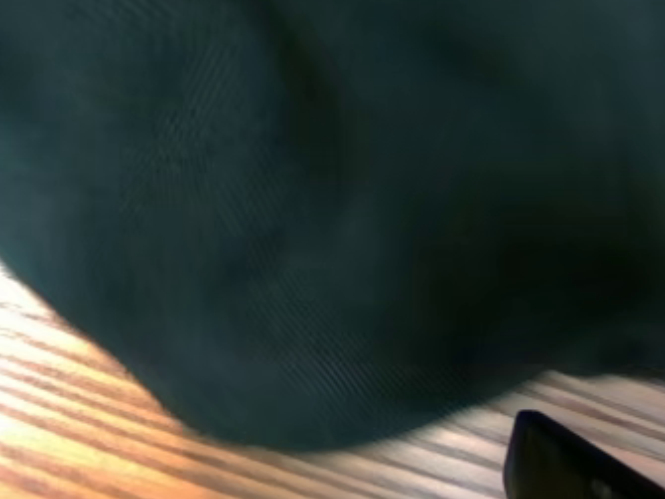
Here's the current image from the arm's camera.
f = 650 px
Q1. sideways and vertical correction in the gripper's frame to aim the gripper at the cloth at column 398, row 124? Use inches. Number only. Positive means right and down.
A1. (1.3, -1.2)

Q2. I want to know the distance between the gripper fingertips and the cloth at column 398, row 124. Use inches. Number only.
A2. 2.8

